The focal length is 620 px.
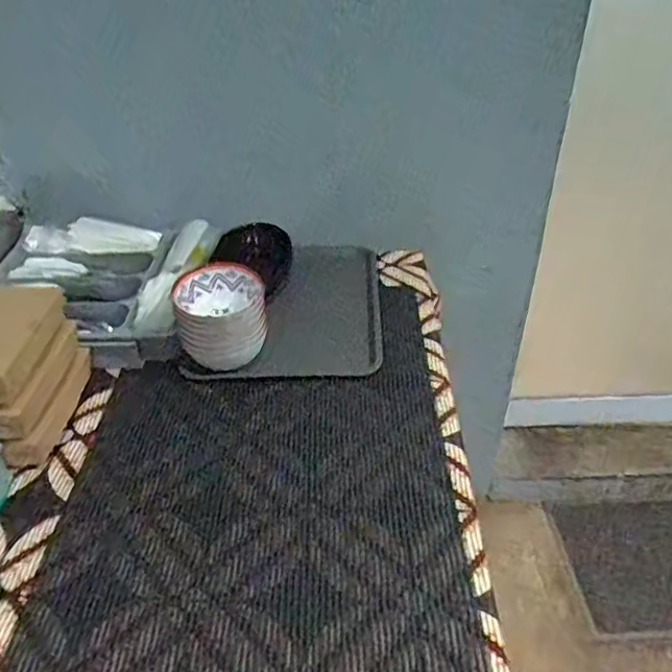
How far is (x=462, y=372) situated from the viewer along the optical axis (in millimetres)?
1757

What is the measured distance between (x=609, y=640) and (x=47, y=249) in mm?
1502

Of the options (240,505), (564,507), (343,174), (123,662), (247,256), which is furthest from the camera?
(564,507)

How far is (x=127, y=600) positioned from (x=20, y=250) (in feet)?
2.311

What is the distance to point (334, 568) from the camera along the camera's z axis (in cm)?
63.2

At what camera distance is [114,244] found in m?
1.106

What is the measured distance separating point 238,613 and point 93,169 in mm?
914

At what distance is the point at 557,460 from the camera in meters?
1.845

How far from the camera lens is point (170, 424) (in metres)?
0.804

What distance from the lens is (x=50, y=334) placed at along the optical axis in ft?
2.541

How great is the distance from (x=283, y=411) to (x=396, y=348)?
196 mm

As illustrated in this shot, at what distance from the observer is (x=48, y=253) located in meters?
1.087

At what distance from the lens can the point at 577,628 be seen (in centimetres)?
149.6

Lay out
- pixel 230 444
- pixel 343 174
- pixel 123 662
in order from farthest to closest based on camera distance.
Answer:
pixel 343 174 → pixel 230 444 → pixel 123 662

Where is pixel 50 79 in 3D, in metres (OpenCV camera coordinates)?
(-0.482, -0.433, 1.047)

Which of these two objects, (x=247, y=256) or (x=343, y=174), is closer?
(x=343, y=174)

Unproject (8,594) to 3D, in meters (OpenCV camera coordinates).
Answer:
(-0.329, 0.259, 0.623)

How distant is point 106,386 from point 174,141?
1.550ft

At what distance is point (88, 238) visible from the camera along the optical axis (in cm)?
111.0

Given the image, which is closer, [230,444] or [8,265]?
[230,444]

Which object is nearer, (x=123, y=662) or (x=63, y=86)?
(x=123, y=662)

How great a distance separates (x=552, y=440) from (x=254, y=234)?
1.211m

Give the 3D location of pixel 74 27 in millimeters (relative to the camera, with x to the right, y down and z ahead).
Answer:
(-402, -475, 955)
